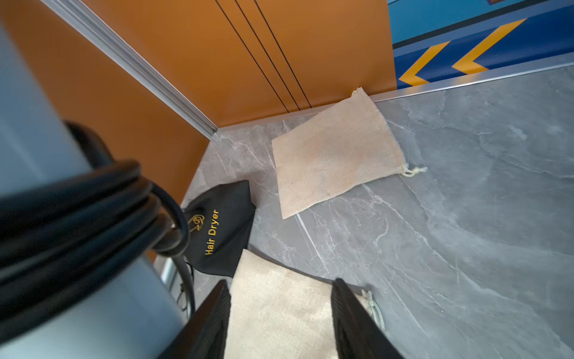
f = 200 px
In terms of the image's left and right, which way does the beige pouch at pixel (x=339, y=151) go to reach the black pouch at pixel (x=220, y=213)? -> Left
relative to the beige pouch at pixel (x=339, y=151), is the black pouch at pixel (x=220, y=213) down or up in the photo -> Down
